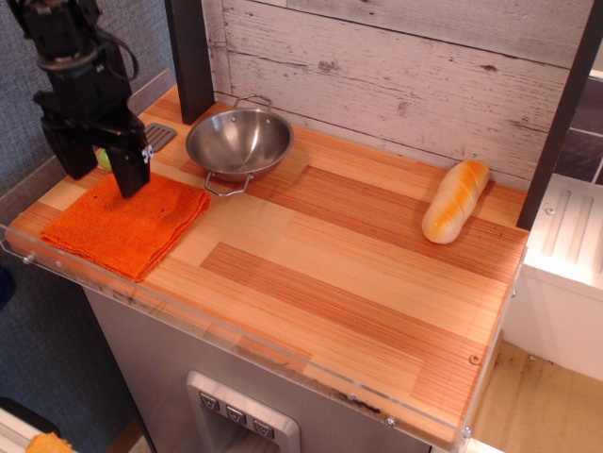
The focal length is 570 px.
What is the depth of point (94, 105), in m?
0.405
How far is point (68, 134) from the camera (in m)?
0.441
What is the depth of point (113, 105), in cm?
42.1
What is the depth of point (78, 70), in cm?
37.8
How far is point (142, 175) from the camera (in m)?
0.448
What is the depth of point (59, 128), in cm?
43.6
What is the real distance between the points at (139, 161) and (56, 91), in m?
0.074
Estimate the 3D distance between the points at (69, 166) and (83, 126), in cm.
4.0
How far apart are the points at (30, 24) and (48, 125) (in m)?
0.090
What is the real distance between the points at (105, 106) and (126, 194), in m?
0.069
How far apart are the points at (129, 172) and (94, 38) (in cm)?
9.6
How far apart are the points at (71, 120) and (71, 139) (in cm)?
4.1
